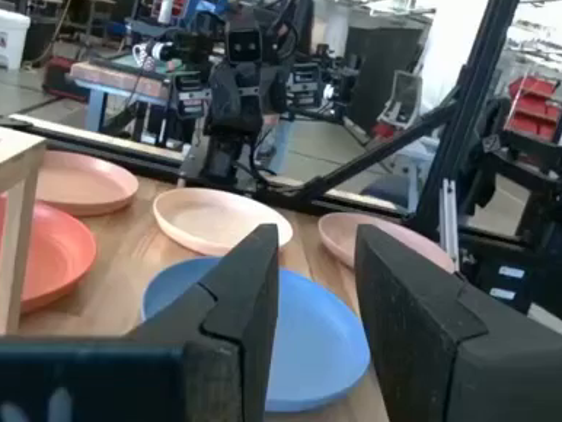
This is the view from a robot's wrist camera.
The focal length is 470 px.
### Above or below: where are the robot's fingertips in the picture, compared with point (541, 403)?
Above.

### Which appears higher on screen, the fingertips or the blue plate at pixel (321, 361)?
The fingertips.

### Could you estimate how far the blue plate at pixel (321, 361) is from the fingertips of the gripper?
Approximately 33.7 centimeters.

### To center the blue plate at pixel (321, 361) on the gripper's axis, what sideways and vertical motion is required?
Right: 2.5 centimeters and down: 24.5 centimeters.

